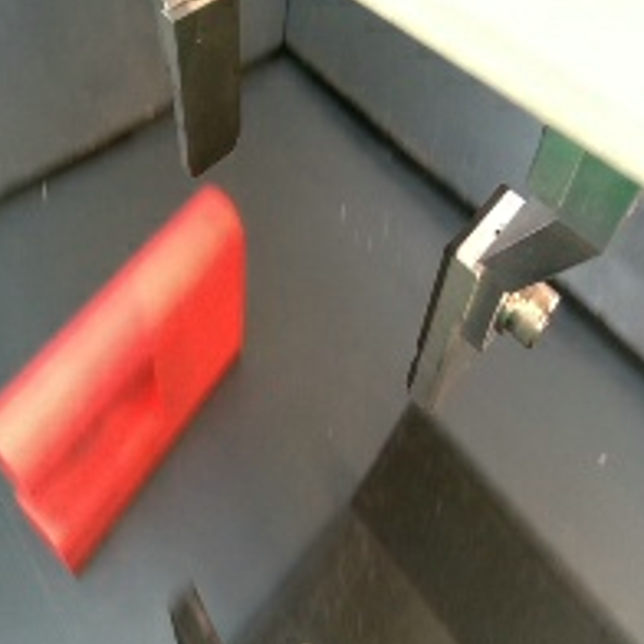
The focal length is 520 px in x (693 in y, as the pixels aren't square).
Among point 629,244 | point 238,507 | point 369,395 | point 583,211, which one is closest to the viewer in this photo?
point 583,211

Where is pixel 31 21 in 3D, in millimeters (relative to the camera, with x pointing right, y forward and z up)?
(-151, 258, 118)

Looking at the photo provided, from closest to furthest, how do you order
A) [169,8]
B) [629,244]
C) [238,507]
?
[169,8] → [238,507] → [629,244]

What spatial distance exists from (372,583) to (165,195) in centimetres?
18.7

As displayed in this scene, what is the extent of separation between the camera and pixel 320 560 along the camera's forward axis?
0.615 ft

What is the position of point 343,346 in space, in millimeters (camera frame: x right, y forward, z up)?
(10, 246, -9)

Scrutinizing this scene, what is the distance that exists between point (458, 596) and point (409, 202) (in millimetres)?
175

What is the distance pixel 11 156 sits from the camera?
10.04 inches

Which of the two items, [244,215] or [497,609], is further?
[244,215]

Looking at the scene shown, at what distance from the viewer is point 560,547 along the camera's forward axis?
21.2 cm

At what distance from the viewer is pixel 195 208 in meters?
0.190

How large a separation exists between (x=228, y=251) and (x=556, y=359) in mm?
168

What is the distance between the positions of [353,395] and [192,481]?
0.251 feet

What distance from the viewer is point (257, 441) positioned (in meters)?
0.215

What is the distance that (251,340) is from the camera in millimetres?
240

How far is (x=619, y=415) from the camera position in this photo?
9.83 inches

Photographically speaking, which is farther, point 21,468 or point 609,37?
point 21,468

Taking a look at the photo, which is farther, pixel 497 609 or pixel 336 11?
pixel 336 11

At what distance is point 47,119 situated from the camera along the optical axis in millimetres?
265

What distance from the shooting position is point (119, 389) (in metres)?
0.160

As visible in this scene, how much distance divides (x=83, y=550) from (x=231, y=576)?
54 millimetres

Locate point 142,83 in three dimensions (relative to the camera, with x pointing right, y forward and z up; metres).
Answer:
(-0.104, 0.296, 0.104)

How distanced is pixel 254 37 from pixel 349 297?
0.162m
